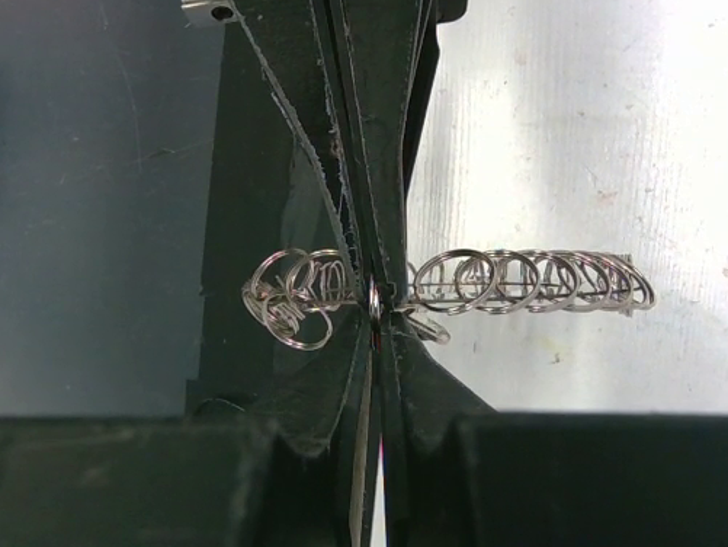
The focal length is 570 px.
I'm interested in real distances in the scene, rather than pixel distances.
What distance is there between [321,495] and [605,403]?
0.323m

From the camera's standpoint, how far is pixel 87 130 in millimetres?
493

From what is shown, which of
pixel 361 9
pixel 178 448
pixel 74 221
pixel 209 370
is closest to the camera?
pixel 178 448

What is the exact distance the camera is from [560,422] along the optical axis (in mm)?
34

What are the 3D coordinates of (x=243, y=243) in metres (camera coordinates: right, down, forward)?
(-0.090, -0.023, 0.431)

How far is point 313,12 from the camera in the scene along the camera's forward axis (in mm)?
105

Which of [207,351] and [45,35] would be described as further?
[45,35]

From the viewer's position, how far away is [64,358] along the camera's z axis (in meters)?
0.504

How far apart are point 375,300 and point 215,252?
1.076ft

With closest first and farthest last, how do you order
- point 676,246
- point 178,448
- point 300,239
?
point 178,448 < point 676,246 < point 300,239

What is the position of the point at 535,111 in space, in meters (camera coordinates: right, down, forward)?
(0.107, -0.101, 0.348)

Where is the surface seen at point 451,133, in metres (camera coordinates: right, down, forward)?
(0.057, -0.092, 0.370)

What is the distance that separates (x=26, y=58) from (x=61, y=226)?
0.162 m

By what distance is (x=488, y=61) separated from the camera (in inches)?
14.16

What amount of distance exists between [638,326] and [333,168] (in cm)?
26.9

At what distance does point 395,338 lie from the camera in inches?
4.80

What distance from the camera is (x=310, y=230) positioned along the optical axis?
16.09 inches

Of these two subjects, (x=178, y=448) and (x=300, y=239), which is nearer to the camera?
(x=178, y=448)

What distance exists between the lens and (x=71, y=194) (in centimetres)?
50.0

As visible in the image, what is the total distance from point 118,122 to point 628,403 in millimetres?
439

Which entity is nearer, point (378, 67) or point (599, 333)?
point (378, 67)

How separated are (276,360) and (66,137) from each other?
11.08 inches

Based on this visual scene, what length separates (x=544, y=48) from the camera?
1.134ft
